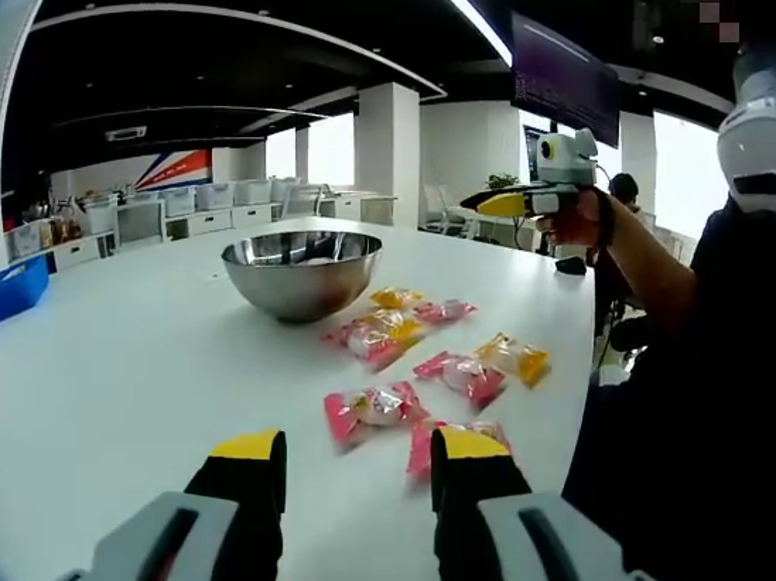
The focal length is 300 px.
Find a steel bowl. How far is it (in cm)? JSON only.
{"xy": [297, 276], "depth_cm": 27.7}
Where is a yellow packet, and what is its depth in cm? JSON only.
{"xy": [505, 354], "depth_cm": 26.1}
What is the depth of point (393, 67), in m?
3.209
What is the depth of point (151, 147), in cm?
503.5
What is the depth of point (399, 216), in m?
4.458
